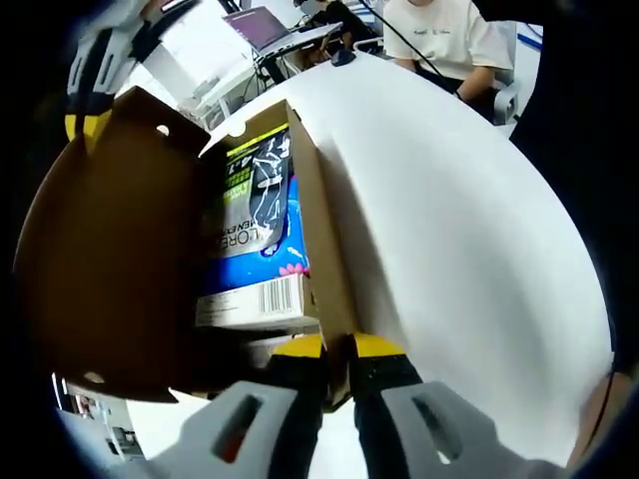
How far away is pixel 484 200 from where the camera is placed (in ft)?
0.551

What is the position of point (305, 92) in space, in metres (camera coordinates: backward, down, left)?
(-0.406, -0.356, 0.066)

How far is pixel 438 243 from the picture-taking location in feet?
0.566

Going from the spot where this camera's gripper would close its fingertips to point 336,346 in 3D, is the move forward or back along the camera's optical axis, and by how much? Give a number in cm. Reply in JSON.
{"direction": "back", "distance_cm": 2.5}

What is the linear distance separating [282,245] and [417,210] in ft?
0.430

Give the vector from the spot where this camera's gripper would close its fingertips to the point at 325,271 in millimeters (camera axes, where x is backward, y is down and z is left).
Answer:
(-5, -32, 2)

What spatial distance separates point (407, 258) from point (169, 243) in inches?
9.24

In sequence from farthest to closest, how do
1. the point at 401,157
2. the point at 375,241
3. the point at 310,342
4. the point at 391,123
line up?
the point at 391,123 > the point at 401,157 > the point at 375,241 > the point at 310,342

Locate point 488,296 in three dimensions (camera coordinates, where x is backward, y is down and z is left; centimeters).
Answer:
(-13.7, 4.5, -13.0)

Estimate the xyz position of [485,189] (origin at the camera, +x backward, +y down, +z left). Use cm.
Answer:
(-17.1, -5.5, -15.8)

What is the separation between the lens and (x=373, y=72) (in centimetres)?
34.7

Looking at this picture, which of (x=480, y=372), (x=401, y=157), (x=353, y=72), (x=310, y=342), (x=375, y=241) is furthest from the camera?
(x=353, y=72)

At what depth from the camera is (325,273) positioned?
12.8cm

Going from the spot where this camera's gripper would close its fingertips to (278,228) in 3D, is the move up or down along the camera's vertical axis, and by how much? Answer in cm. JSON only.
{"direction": "up", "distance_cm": 6.2}

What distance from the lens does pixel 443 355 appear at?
134 mm

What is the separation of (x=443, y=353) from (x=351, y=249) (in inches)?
5.00

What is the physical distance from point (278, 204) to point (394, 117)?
0.220 meters

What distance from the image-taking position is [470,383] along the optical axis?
0.113m

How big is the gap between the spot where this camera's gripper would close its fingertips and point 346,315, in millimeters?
19

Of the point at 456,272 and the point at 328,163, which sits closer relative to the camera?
the point at 456,272

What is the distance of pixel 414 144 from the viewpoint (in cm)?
22.6

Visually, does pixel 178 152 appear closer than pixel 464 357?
No

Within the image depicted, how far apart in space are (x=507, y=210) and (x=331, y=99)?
356 mm

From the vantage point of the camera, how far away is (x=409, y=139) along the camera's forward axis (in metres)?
0.232

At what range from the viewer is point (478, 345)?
0.408 feet

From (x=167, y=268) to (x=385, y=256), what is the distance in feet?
0.694
